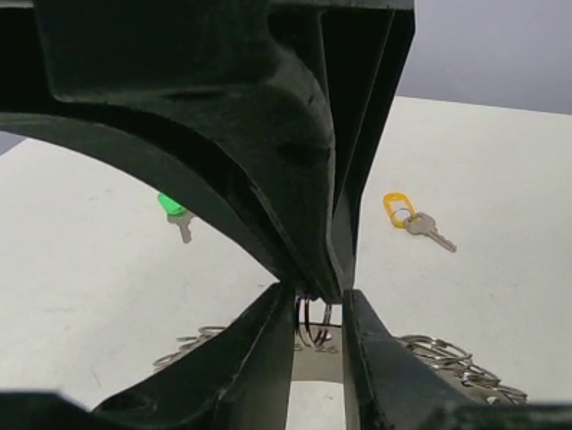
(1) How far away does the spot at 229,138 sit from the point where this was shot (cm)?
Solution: Estimated at 8.8 cm.
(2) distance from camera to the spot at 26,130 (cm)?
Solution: About 8.6 cm from the camera.
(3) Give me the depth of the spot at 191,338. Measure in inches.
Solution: The depth is 15.9 in.
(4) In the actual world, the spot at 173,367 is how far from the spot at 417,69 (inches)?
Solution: I get 25.3 in.
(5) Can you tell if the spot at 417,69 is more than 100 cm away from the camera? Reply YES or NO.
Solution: NO
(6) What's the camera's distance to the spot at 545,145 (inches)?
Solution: Maybe 21.0 in.
